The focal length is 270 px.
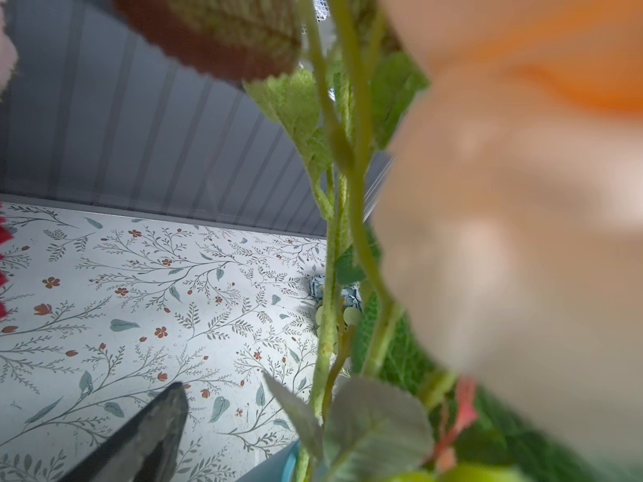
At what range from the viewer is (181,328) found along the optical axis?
39.1cm

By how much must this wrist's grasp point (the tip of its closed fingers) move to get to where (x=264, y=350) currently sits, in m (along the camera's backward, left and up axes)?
(-0.350, 0.093, -0.117)

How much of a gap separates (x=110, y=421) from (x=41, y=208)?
327mm

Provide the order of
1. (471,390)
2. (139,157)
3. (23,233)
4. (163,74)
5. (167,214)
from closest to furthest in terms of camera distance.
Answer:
(471,390)
(23,233)
(163,74)
(139,157)
(167,214)

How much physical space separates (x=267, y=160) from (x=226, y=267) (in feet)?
0.82

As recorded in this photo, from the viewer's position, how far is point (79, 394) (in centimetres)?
27.8

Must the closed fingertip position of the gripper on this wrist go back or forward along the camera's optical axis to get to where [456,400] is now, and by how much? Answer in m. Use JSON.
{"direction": "back", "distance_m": 0.026}

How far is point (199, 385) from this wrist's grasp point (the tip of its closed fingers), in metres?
0.32

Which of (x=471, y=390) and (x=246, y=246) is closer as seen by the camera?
(x=471, y=390)

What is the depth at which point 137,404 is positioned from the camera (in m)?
0.30

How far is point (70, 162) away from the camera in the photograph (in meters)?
0.43

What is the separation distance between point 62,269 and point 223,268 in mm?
231

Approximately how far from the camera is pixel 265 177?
2.153 feet

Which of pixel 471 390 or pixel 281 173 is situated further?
pixel 281 173

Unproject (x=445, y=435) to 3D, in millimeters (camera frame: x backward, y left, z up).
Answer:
(-70, -32, -47)

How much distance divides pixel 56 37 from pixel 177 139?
18.5cm

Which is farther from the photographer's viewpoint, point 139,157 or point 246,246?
point 246,246

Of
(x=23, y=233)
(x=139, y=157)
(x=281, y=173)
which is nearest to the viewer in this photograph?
(x=23, y=233)

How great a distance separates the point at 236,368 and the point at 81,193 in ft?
1.30

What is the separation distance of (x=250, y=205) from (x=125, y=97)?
1.048 feet

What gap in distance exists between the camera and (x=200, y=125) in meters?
0.50

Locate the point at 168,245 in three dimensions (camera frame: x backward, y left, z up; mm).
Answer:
(-494, 281, -7)

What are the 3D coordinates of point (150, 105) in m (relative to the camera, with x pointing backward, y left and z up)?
(-0.441, 0.281, 0.208)

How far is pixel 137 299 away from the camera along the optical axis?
38.7cm

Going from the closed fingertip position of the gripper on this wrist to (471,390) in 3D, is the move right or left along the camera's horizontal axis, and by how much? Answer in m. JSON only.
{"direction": "right", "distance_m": 0.037}

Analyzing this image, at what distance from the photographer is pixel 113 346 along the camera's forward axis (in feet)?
1.07

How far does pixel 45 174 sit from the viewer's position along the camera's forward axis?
0.42m
